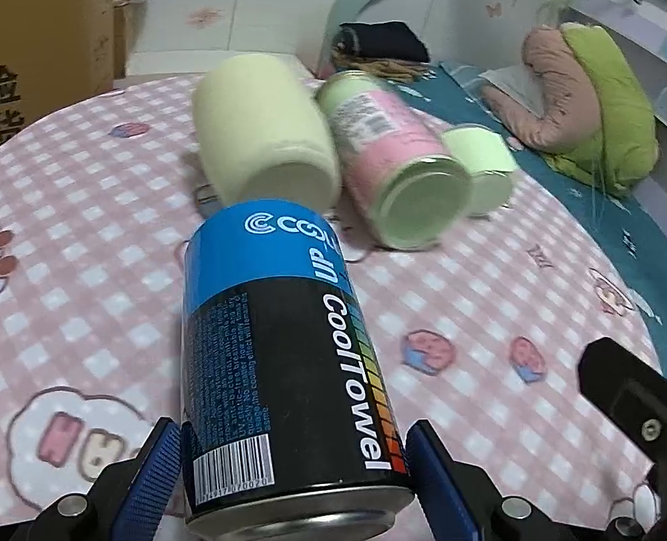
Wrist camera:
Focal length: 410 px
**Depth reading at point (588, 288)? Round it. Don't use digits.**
twenty-nine centimetres

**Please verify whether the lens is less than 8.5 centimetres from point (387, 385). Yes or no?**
no

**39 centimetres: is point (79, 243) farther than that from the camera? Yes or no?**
no

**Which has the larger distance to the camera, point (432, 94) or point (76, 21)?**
point (432, 94)

